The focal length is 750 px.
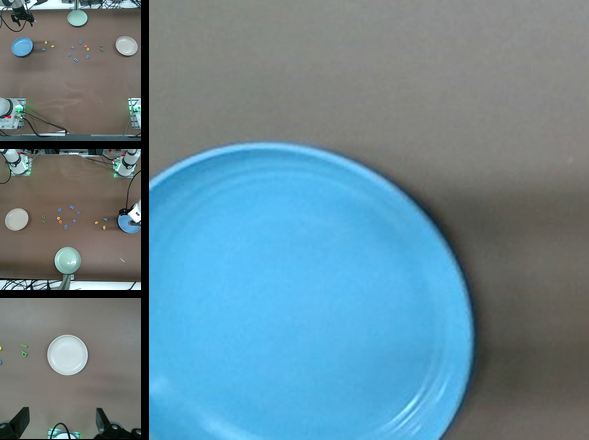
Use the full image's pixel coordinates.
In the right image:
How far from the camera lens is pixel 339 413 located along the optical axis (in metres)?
0.42

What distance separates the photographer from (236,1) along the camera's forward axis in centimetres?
39.9

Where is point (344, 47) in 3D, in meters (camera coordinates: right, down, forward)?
(-0.010, -0.086, 0.393)

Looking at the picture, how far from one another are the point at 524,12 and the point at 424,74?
59 mm

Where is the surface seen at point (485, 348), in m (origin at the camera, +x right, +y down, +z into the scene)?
(0.064, 0.071, 0.408)

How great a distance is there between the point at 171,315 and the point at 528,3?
249 mm

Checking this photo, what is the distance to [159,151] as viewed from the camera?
0.42 metres

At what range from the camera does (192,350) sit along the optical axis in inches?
16.98

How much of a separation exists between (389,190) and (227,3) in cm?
12.4

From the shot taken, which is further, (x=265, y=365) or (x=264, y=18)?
(x=265, y=365)

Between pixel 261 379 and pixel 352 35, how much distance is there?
7.51 inches

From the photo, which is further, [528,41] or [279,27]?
[279,27]

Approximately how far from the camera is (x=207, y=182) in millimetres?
404

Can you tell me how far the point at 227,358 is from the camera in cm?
43.0

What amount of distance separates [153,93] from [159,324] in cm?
12.1

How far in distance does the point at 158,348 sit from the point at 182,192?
89mm

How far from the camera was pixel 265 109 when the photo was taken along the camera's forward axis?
16.02 inches

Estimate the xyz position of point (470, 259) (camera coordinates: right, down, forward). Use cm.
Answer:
(5.4, 2.1, 40.0)

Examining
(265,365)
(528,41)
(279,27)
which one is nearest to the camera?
(528,41)

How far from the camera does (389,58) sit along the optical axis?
389 mm

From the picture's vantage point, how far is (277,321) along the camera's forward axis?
42.1 centimetres

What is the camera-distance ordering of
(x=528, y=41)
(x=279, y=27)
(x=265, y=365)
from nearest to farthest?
(x=528, y=41) < (x=279, y=27) < (x=265, y=365)
